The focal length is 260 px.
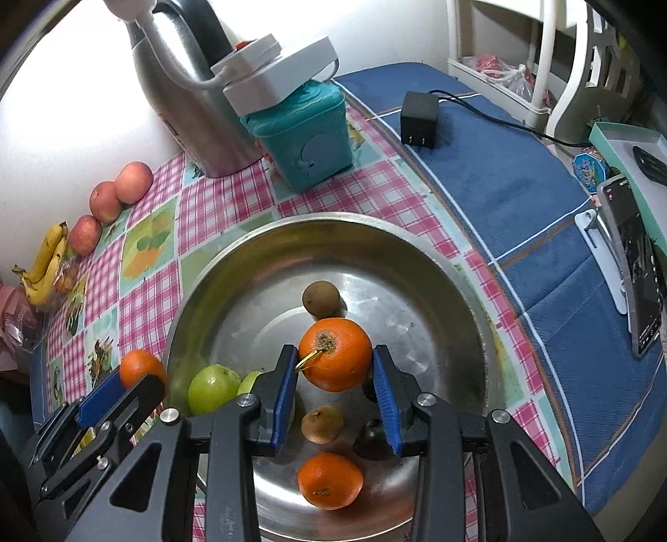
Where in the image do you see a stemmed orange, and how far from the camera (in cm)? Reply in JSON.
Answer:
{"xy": [336, 355], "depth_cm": 10.8}

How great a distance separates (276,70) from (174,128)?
0.500 ft

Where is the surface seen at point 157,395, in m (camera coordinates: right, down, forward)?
(-0.099, 0.061, 0.110)

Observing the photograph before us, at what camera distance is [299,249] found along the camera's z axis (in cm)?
19.0

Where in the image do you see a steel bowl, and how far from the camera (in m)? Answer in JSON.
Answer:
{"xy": [417, 250], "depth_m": 0.152}

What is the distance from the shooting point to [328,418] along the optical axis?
0.137 m

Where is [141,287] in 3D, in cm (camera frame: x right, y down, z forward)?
(-22.6, 0.0, 24.2)

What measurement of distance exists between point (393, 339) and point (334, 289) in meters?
0.052

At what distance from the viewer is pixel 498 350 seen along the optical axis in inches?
5.76

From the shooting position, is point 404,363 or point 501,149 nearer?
point 404,363

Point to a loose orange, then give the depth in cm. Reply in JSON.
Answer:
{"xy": [329, 480], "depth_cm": 11.4}

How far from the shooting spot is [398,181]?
21.5 centimetres

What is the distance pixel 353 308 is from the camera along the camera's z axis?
0.181m

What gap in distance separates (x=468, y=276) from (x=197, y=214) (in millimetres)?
281

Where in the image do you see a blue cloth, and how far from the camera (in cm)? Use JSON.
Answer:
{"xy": [521, 184], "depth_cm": 18.7}

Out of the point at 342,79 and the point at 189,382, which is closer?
the point at 189,382

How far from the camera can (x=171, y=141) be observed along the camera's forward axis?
0.322 metres

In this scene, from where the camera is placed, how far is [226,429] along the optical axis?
0.206 ft

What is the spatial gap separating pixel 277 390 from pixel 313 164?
18.7 centimetres

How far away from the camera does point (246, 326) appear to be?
0.635 ft

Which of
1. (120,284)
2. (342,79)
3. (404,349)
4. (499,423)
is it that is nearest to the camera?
(499,423)
